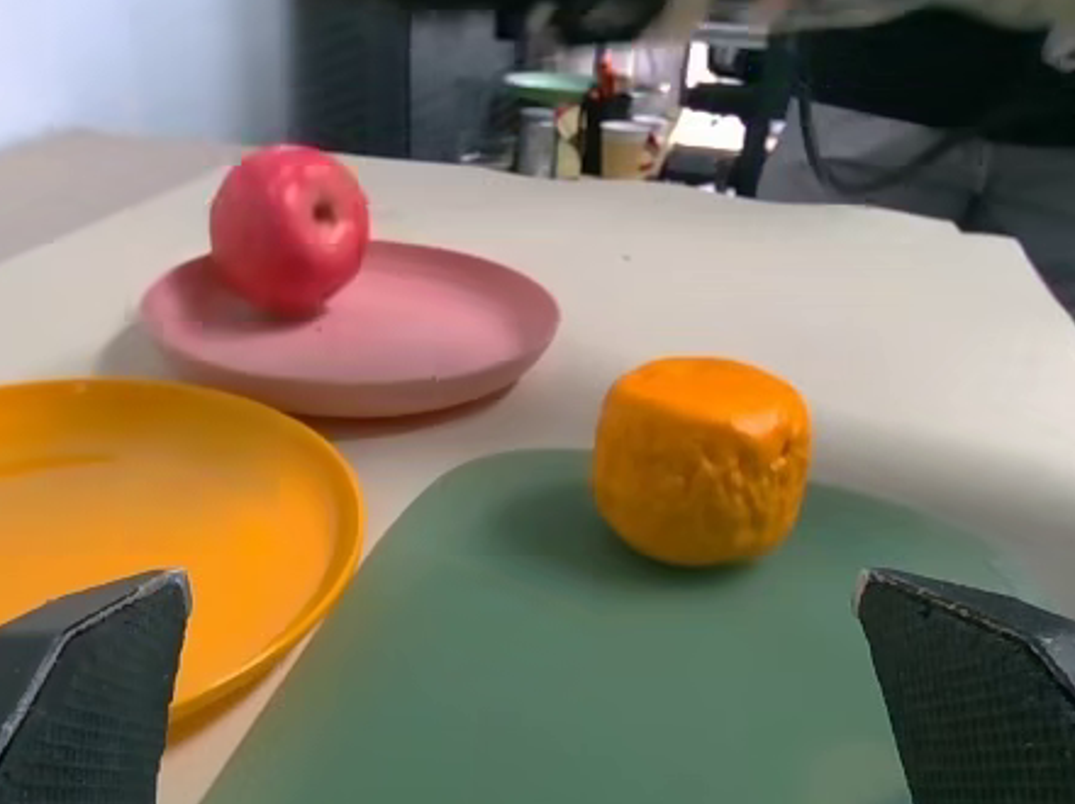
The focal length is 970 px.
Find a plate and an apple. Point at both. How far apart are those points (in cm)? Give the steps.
Plate: pixel (388, 347), depth ≈ 45.1 cm
Apple: pixel (291, 222), depth ≈ 43.1 cm
Gap across the image ≈ 6.8 cm
Depth gap = 45.1 - 43.1 = 2.0 cm
Total distance = sqrt(gap across the image^2 + depth gap^2) = sqrt(6.8^2 + 2.0^2) = 7.1 cm
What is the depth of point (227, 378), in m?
0.383
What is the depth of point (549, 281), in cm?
55.7
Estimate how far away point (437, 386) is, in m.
0.385
